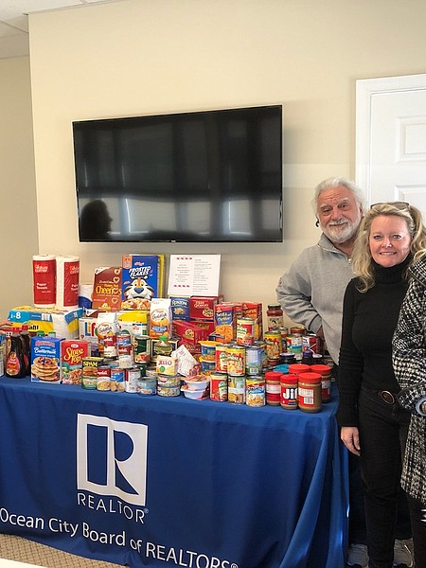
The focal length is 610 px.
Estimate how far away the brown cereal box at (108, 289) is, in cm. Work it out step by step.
Endpoints: (106, 267), (106, 311)
Real span ≈ 23.9 cm
Apparent span = 311 - 267 = 44 px
Depth = focal length · real span / apparent span = 610 · 23.9 / 44 = 331.3 cm
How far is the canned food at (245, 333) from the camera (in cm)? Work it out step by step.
Endpoints: (245, 317), (245, 345)
Real span ≈ 11.4 cm
Apparent span = 345 - 317 = 28 px
Depth = focal length · real span / apparent span = 610 · 11.4 / 28 = 248.4 cm
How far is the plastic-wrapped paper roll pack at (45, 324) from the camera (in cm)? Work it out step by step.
Endpoints: (7, 318), (79, 321)
Real span ≈ 34.6 cm
Apparent span = √((79 - 7)² + (321 - 318)²) = 72 px
Depth = focal length · real span / apparent span = 610 · 34.6 / 72 = 293.1 cm
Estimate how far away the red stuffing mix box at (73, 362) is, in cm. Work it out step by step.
Endpoints: (76, 339), (75, 385)
Real span ≈ 19.9 cm
Apparent span = √((76 - 75)² + (385 - 339)²) = 46 px
Depth = focal length · real span / apparent span = 610 · 19.9 / 46 = 263.9 cm
